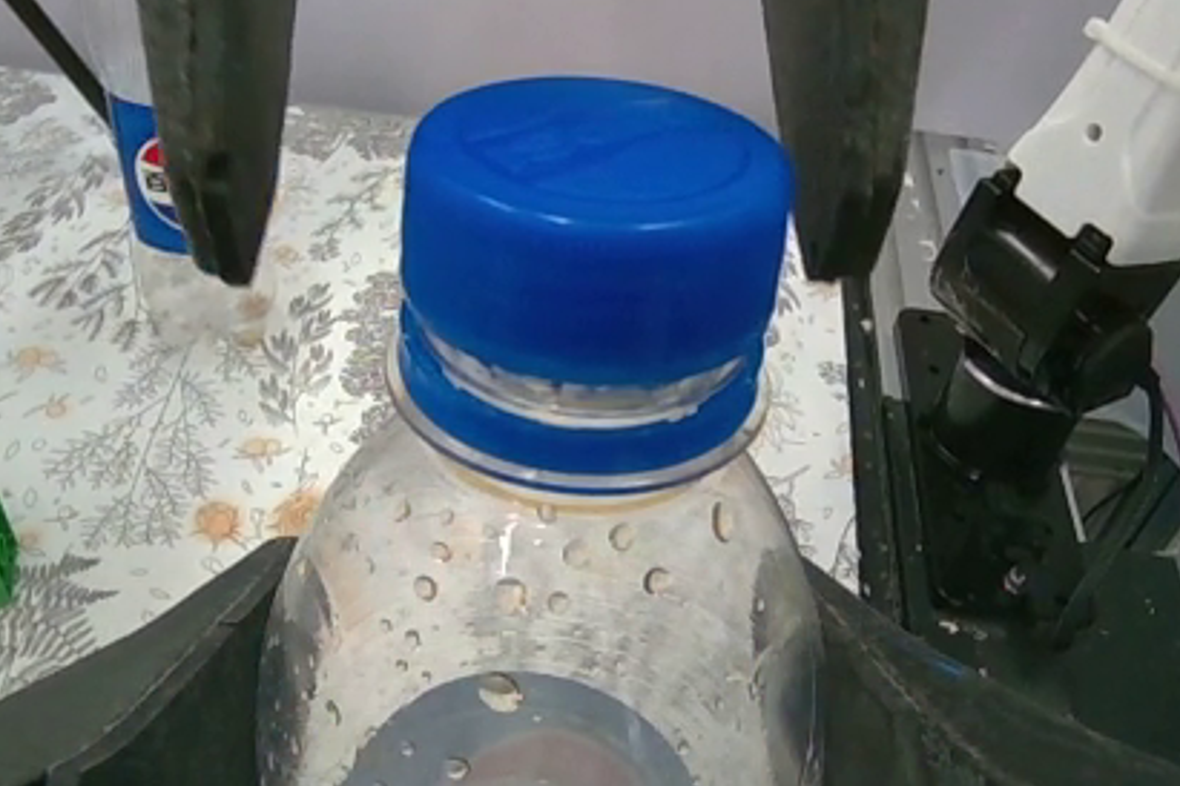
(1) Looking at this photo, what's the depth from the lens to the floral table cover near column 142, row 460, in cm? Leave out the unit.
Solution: 50.9
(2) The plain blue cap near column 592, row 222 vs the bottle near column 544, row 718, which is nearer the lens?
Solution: plain blue cap
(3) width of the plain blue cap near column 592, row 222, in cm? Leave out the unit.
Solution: 2.8
